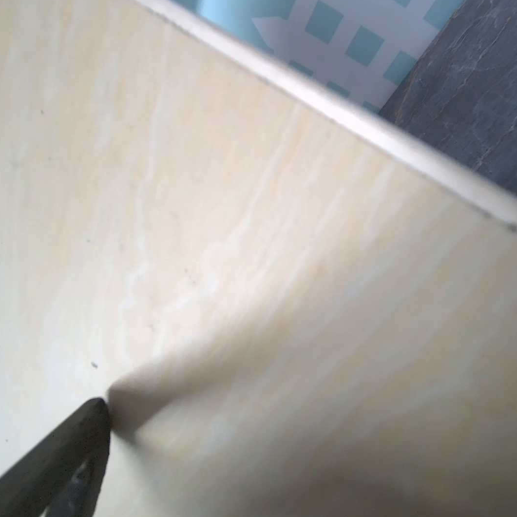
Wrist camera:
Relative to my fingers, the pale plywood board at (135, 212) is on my left.
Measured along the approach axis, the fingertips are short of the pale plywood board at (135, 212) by 0.01 metres.
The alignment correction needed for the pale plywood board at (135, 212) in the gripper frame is 0.03 metres to the left and 0.06 metres up.
